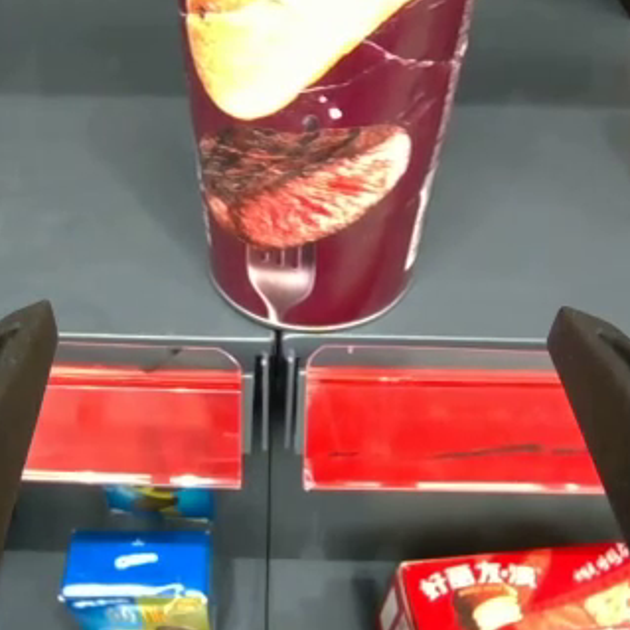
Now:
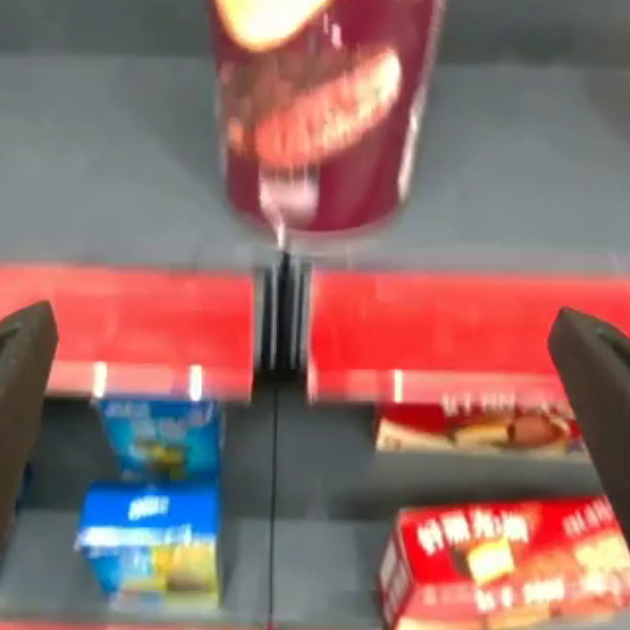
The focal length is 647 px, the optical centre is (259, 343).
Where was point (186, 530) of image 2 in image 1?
[176, 583]
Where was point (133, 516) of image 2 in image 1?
[120, 567]
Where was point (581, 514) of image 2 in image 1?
[592, 563]
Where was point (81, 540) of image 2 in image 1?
[66, 591]
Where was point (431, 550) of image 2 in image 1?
[434, 599]
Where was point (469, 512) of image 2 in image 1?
[474, 562]
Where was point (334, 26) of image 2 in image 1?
[332, 94]
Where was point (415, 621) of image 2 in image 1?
out of view
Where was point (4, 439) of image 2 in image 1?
on the gripper
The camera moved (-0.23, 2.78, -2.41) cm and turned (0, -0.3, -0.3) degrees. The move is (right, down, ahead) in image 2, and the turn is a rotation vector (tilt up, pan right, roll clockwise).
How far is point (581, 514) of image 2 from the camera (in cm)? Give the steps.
In image 1: (592, 563)
Lens distortion: small
Without the rotation = (592, 563) rotated by (0, 0.3, 0.3) degrees = (595, 565)
Parallax in y = 565 - 514 = 51 px
Pixels from centre = 565 - 343 = 222 px
Depth = (focal length × move down - pixels from centre × move ahead) / parallax = (647 × 2.78 - 222 × (-2.41)) / 51 = (1798.66 - (-535.02)) / 51 = 2333.68 / 51 = 45.8 cm
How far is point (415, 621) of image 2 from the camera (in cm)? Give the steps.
In image 1: out of view, so can't triangulate
Depth by eye ≈ 47.9 cm
